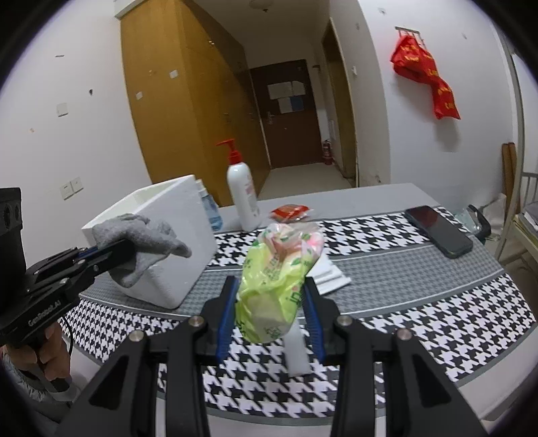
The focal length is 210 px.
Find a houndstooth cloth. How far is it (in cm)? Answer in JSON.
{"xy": [420, 303], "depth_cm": 19.9}
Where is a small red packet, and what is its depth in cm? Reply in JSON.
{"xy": [289, 212], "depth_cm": 43.8}
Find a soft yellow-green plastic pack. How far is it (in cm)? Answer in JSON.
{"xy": [276, 279], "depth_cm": 10.0}
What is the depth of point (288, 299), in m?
0.09
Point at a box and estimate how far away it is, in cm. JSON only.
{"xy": [188, 218], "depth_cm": 32.4}
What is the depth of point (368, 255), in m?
0.30
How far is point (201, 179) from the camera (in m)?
1.50
